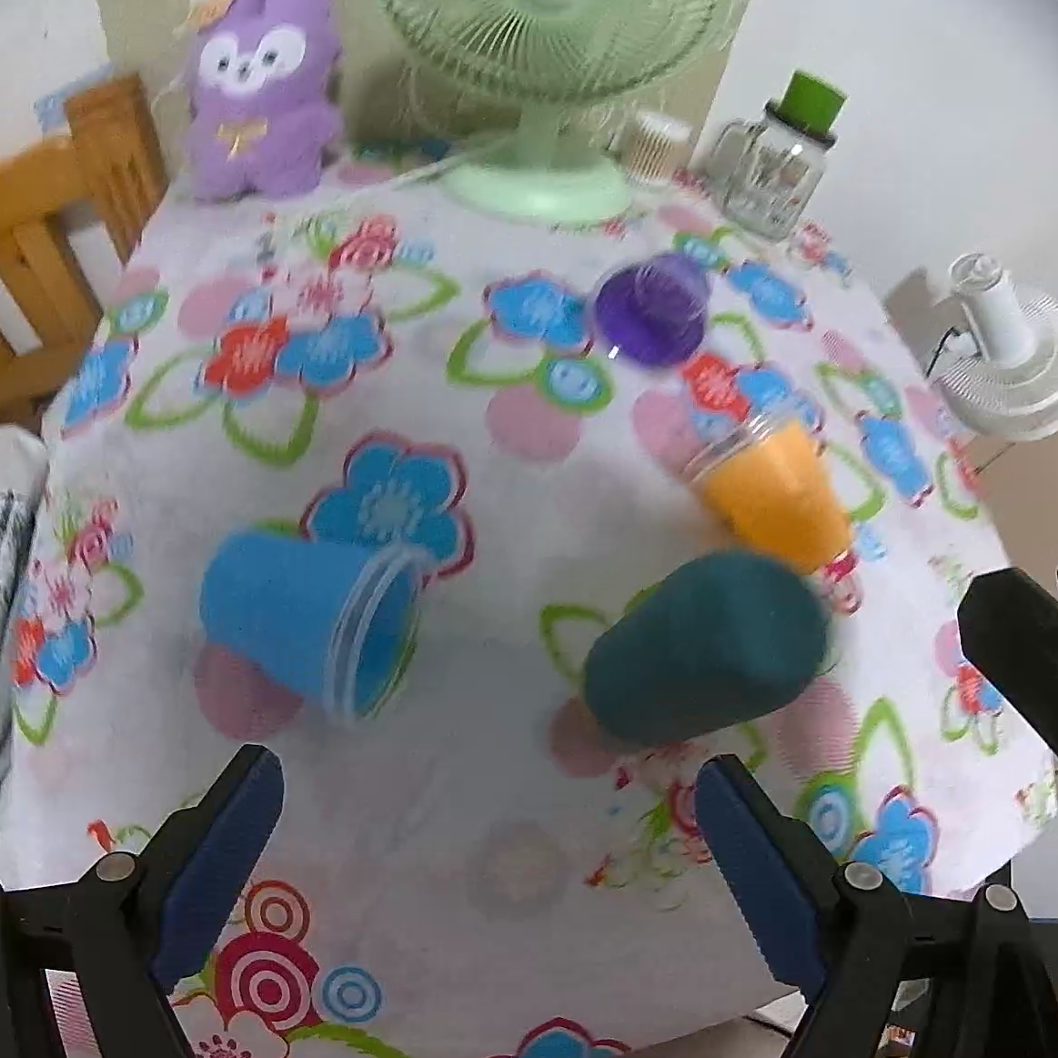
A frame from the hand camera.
**Question:** If the photo were cut along a vertical line running between the blue cup located at x=325, y=618 and the orange cup located at x=764, y=478, which piece would hold the blue cup located at x=325, y=618, the right or left one?
1. right 2. left
**Answer:** 2

**Question:** Tapping the blue cup located at x=325, y=618 on its right side as the camera sees it: will that move the blue cup located at x=325, y=618 away from the orange cup located at x=764, y=478?
1. yes 2. no
**Answer:** 1

